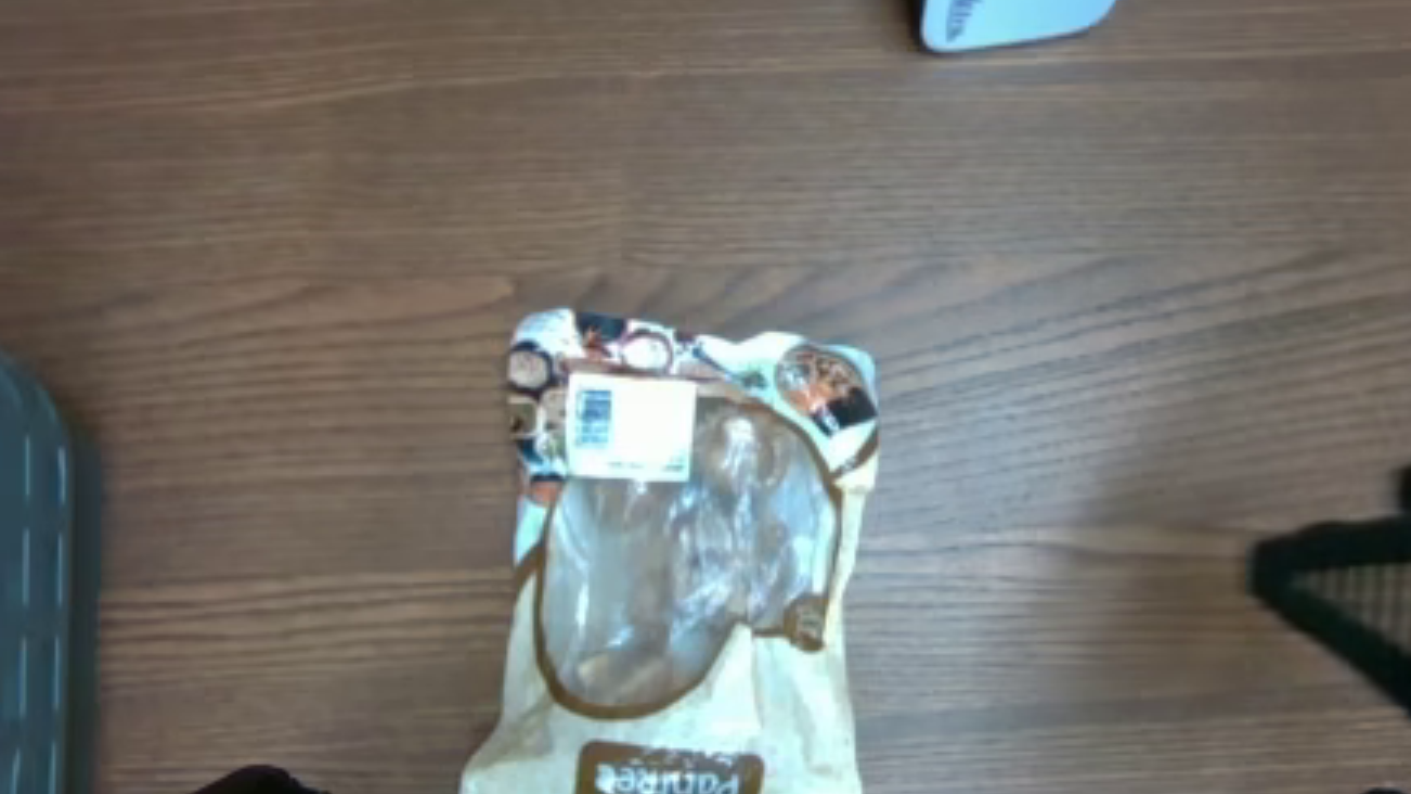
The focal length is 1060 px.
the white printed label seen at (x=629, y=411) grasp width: 48 millimetres.
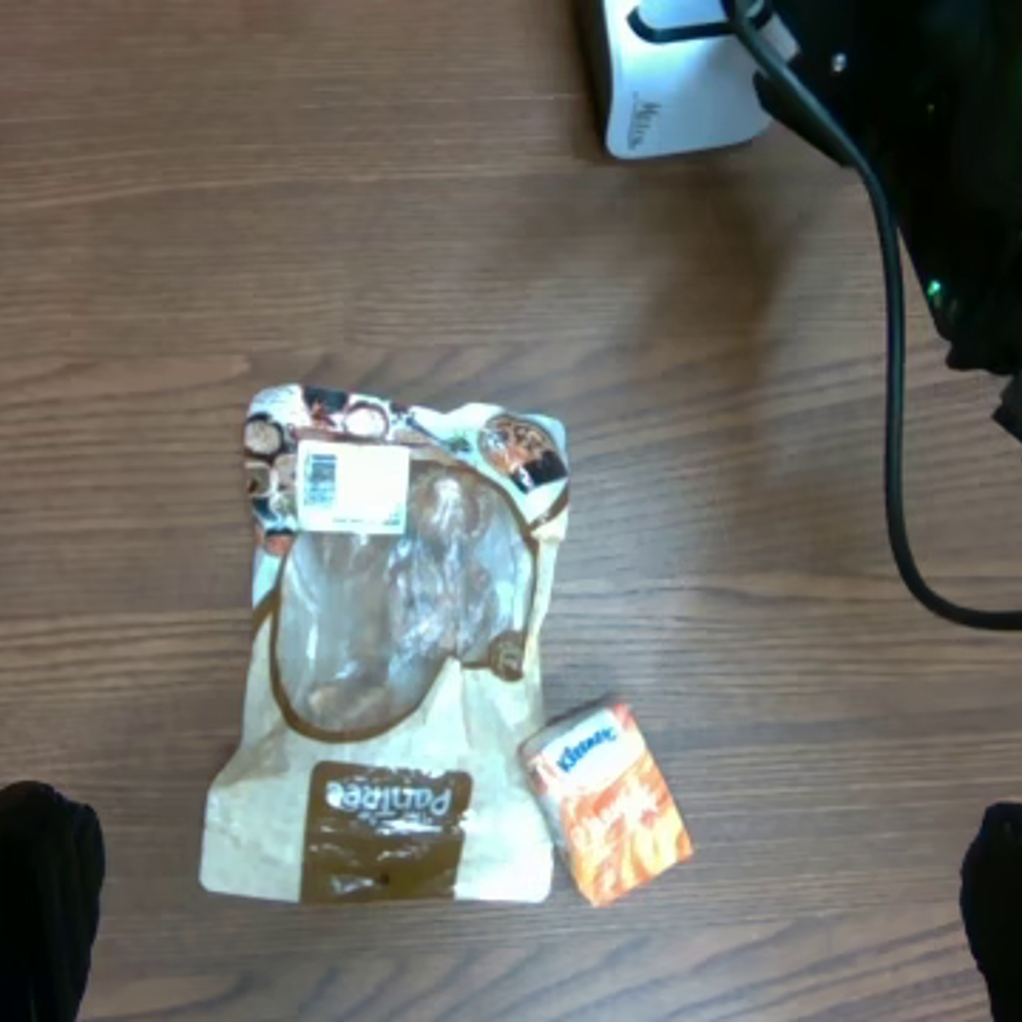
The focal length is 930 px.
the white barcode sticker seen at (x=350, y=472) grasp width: 47 millimetres.
